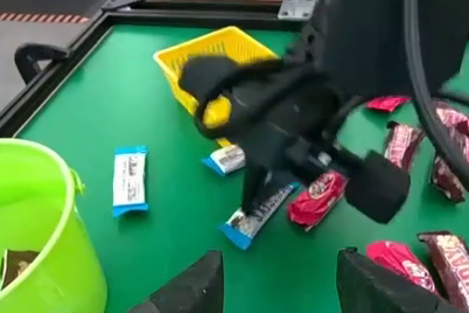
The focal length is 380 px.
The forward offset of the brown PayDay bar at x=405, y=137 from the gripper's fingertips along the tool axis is 0.281 m.
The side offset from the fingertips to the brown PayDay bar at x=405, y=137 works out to 0.148 m right.
